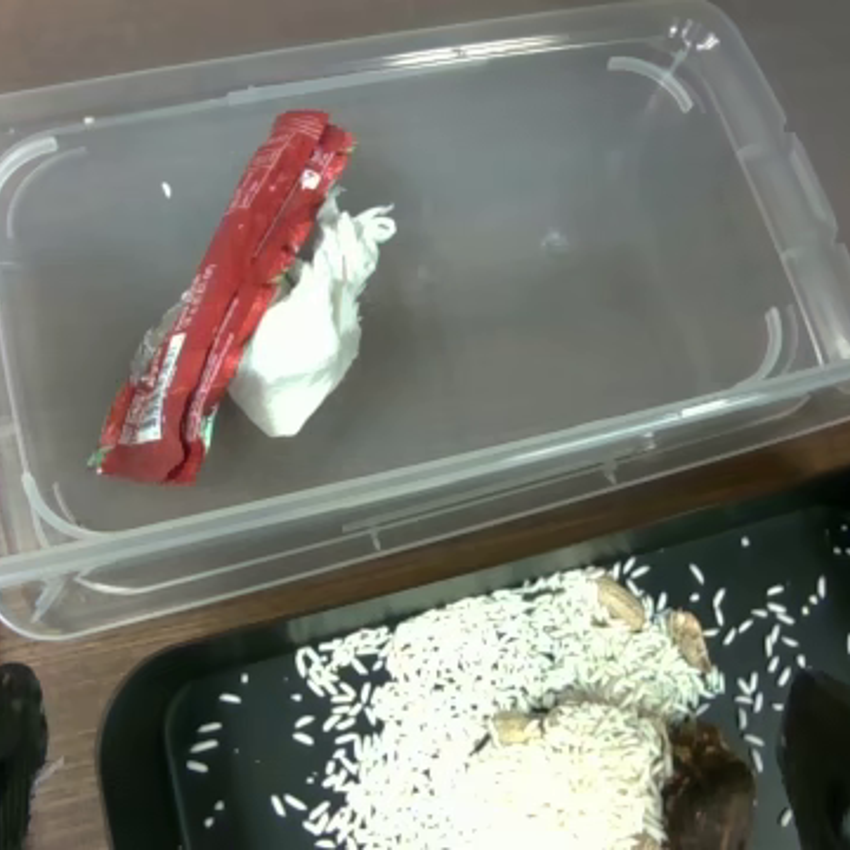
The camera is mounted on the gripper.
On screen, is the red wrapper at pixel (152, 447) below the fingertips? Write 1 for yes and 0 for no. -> 0
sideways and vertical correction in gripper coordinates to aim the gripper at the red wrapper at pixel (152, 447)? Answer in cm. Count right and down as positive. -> -7.1, 2.1
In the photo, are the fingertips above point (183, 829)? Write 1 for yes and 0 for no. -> 1
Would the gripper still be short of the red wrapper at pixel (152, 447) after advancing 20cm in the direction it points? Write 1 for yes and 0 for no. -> 0
